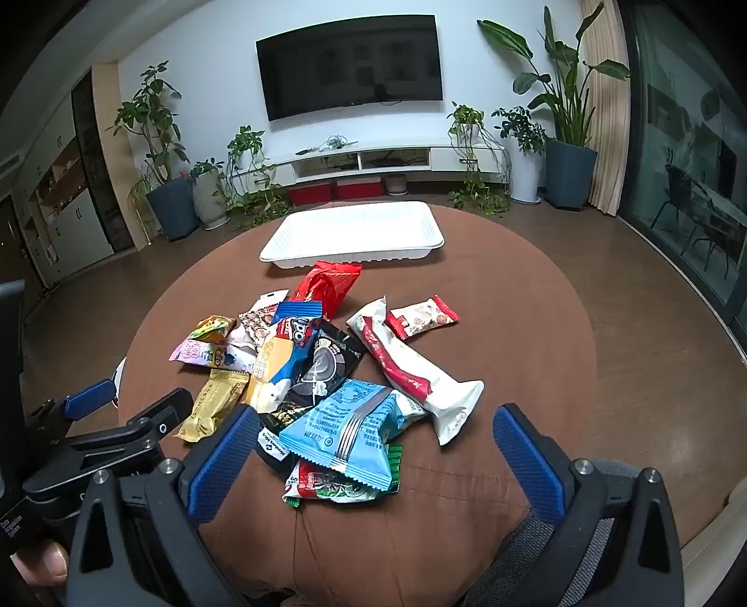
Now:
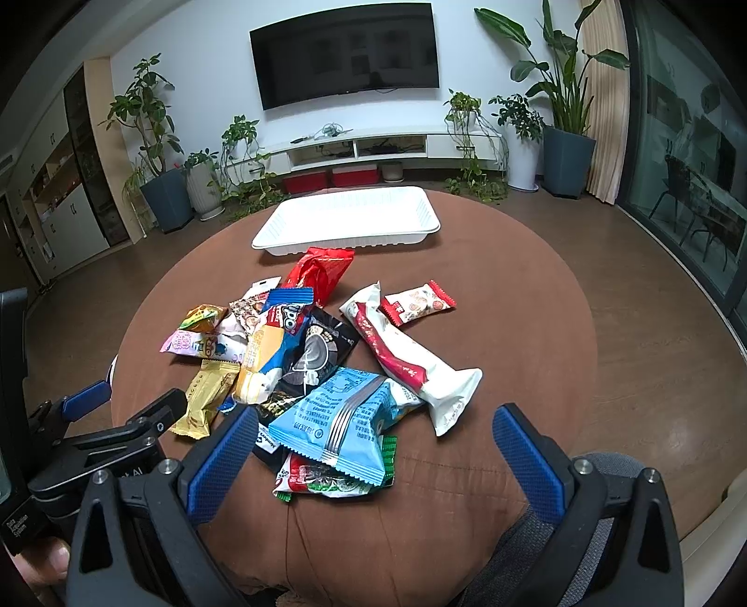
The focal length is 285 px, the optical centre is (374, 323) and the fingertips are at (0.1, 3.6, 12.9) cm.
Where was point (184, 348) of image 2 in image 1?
[193, 357]
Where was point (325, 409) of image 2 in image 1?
[335, 419]
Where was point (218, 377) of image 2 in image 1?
[227, 386]
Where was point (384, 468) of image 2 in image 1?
[391, 474]
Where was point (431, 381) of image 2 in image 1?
[435, 392]
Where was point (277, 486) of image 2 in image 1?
[286, 492]
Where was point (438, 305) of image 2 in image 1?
[441, 319]
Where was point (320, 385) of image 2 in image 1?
[329, 396]
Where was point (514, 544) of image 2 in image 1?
[515, 548]
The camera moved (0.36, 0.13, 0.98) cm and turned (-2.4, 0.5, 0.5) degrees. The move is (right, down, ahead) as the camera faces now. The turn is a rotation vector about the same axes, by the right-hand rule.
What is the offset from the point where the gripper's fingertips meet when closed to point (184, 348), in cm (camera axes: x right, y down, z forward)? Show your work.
Match in image 1: (193, 357)
Lens distortion: too large to triangulate
Depth by eye ≈ 25.5 cm
Right of the camera ≈ -20.3 cm
Down from the camera ≈ 2.6 cm
Offset = (right, down, depth) - fingertips = (-20.3, 2.6, 25.5) - (0.1, 3.6, 12.9) = (-20.4, -1.0, 12.6) cm
If I closed now, would that point be between the fingertips? no
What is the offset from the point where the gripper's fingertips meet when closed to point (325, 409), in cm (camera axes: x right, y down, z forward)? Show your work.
Match in image 1: (335, 419)
Lens distortion: small
Without the rotation = (335, 419) rotated by (2.4, -0.5, -0.5) degrees = (334, 406)
Shift in x = 334 - 325 = 9 px, too small to triangulate
Depth by eye ≈ 16.7 cm
Right of the camera ≈ -3.0 cm
Down from the camera ≈ 5.2 cm
Offset = (right, down, depth) - fingertips = (-3.0, 5.2, 16.7) - (0.1, 3.6, 12.9) = (-3.1, 1.6, 3.8) cm
If I closed now, would that point be between the fingertips? no
